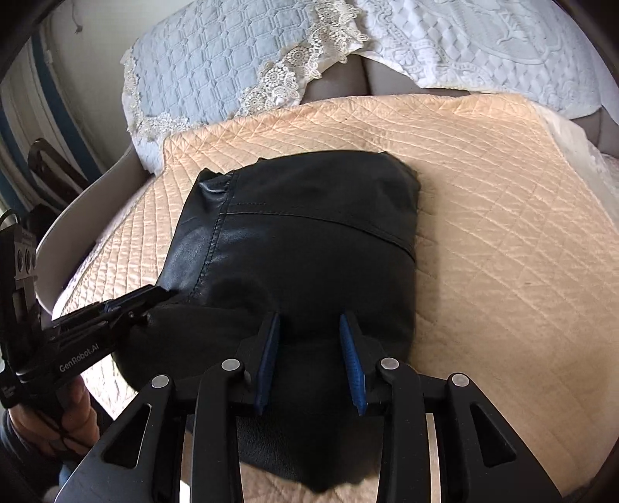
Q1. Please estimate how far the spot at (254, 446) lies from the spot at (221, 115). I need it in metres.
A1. Around 0.603 m

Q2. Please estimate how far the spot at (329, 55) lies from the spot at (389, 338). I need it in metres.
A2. Around 0.501 m

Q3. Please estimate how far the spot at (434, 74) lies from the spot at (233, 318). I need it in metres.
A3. Around 0.510 m

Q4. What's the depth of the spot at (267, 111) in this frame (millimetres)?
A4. Around 444 mm

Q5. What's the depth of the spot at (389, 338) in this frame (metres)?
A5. Around 0.118 m

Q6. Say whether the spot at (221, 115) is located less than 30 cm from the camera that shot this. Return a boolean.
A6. False

